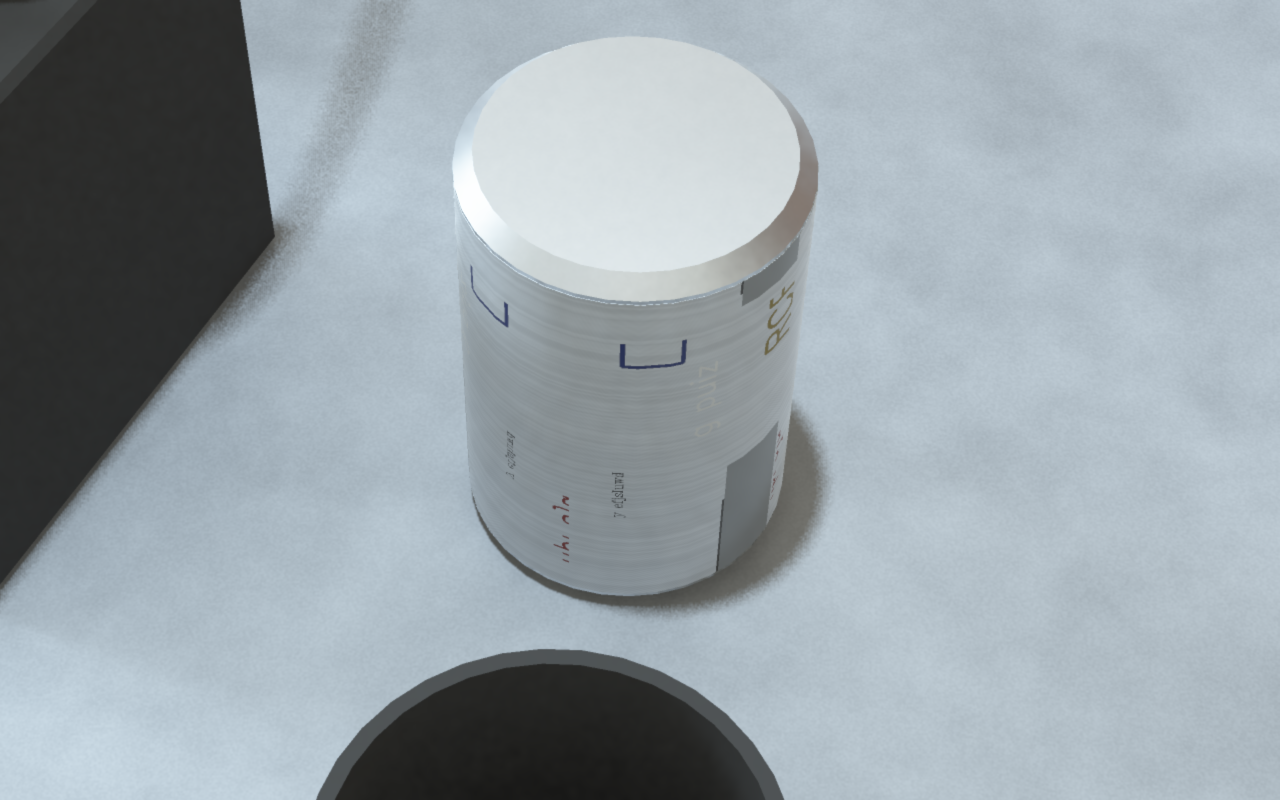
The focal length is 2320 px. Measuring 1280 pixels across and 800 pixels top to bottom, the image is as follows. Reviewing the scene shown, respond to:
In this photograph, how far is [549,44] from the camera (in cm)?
64.3

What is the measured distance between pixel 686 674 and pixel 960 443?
3.71 inches

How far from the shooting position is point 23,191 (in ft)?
1.557

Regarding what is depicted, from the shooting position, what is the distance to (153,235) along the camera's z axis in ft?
1.749

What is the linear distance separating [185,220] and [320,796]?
20.4 cm

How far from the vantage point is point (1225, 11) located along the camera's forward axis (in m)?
0.659

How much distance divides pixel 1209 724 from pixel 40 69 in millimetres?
286

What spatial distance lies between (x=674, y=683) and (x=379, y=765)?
5.2cm

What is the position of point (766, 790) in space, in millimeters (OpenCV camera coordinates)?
(21, 65, 383)

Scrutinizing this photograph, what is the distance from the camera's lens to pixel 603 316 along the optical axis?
17.70 inches

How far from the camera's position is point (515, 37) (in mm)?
645

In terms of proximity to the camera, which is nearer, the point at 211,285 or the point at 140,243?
the point at 140,243

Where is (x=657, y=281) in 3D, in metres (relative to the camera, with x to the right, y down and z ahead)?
(0.003, -0.023, 0.445)

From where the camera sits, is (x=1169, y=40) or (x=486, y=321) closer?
(x=486, y=321)

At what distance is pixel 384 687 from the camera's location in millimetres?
514

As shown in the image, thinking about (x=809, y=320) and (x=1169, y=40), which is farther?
(x=1169, y=40)

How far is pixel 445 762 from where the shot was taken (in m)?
0.413
